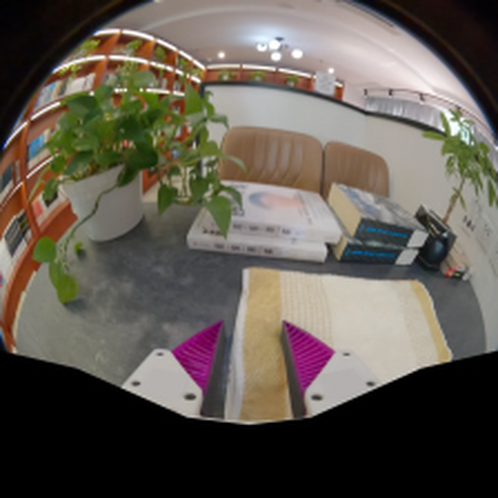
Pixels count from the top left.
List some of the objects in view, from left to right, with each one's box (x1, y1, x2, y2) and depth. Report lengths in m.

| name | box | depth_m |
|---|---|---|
| white book | [187, 209, 327, 262] | 0.279 |
| brown leather chair | [220, 127, 322, 193] | 0.691 |
| white book | [222, 180, 342, 245] | 0.302 |
| brown leather chair | [322, 142, 389, 200] | 0.767 |
| thick black book | [329, 185, 429, 247] | 0.252 |

